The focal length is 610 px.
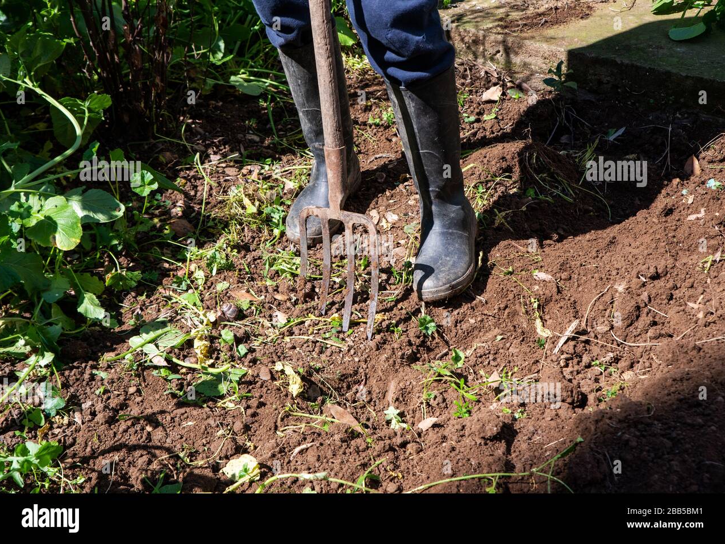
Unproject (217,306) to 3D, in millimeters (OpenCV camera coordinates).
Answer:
(-523, 125, 2199)

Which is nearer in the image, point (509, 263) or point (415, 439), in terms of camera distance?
point (415, 439)

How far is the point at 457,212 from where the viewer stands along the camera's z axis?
2.19 m

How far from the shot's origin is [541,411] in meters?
1.75

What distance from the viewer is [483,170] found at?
256cm

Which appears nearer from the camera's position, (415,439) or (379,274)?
(415,439)

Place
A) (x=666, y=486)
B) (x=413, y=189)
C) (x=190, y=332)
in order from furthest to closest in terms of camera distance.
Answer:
(x=413, y=189) > (x=190, y=332) > (x=666, y=486)

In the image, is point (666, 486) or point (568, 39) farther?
point (568, 39)

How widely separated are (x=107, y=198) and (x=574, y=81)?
2257 millimetres

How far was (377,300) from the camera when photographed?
2.16 m

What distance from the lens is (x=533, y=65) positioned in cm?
316

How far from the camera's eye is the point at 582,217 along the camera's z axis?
7.95 ft

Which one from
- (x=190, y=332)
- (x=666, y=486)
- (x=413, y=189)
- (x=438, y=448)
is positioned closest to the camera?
(x=666, y=486)

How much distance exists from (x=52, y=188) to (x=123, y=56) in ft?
3.58

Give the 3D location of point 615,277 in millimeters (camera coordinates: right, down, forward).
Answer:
(877, 20, 2115)

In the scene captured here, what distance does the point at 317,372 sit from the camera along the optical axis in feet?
6.45

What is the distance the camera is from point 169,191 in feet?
8.87

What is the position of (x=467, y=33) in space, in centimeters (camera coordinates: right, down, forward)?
(57, -130, 332)

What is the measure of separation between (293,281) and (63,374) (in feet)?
2.73

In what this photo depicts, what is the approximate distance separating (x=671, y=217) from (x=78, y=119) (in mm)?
2392

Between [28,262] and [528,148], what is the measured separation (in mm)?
1930

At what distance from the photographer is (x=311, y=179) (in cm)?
255

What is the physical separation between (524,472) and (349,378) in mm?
625
